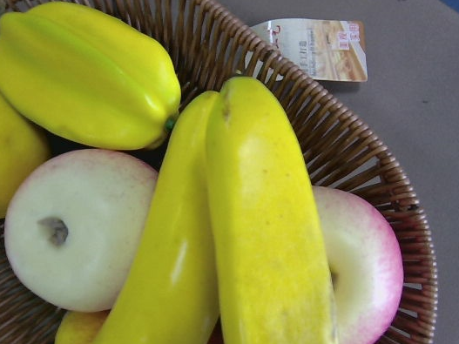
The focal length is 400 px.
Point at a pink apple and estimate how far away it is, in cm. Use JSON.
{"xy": [362, 250], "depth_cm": 15.9}
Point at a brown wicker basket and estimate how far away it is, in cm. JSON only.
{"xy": [10, 325], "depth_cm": 23.1}
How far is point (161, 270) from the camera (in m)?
0.136
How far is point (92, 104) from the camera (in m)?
0.193
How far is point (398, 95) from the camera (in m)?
0.241
